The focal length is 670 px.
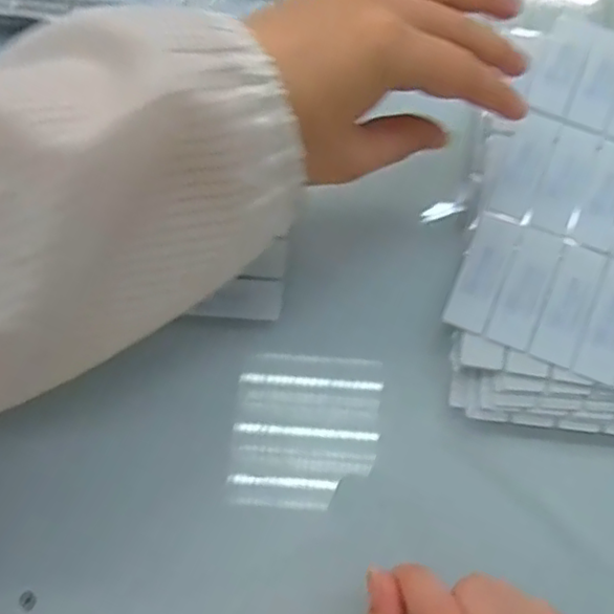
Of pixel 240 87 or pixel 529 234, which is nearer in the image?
pixel 240 87

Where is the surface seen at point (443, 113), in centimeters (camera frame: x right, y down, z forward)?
(7.4, -10.3, 35.5)

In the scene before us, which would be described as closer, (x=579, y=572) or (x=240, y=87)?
(x=240, y=87)

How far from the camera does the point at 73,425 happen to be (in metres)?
0.334

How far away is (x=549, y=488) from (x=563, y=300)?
9.2 cm

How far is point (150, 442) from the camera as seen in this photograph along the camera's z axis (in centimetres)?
34.1

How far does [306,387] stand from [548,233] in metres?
0.143

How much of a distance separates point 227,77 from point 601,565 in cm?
26.3

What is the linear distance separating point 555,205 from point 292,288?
0.137 metres

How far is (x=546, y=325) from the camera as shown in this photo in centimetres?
31.0

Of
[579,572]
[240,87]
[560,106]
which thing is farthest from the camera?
[560,106]

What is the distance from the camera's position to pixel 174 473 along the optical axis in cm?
34.5

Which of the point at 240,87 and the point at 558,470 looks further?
the point at 558,470

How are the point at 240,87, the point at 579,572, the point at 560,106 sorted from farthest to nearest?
the point at 560,106
the point at 579,572
the point at 240,87

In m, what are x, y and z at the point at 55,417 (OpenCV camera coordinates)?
(-0.117, 0.053, 0.330)

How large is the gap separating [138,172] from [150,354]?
0.118 metres

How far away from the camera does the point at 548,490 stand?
0.315 m

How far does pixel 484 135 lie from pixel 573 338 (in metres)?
0.117

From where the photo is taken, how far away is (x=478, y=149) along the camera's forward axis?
0.347 m

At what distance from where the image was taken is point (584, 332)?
1.010ft

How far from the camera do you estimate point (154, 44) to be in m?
0.237

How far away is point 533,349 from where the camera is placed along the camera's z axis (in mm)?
308

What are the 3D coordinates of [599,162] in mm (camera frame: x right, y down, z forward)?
(150, -73, 330)
